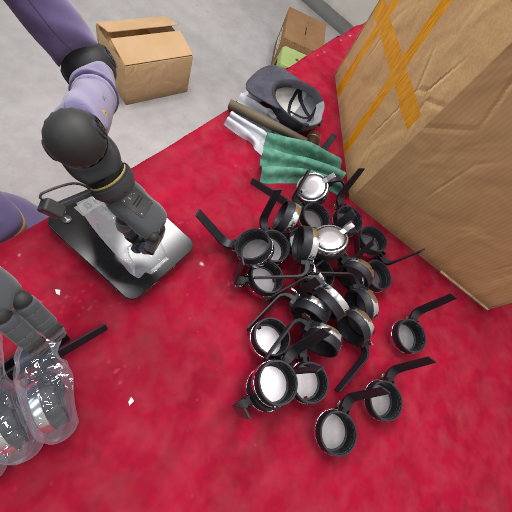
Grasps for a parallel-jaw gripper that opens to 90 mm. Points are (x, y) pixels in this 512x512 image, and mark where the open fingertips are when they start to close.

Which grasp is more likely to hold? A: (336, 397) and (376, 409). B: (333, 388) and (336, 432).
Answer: B

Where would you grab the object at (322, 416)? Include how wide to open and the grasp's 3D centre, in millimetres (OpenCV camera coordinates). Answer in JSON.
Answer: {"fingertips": [[375, 403], [376, 381]], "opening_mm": 36, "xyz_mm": [209, 238, 580]}

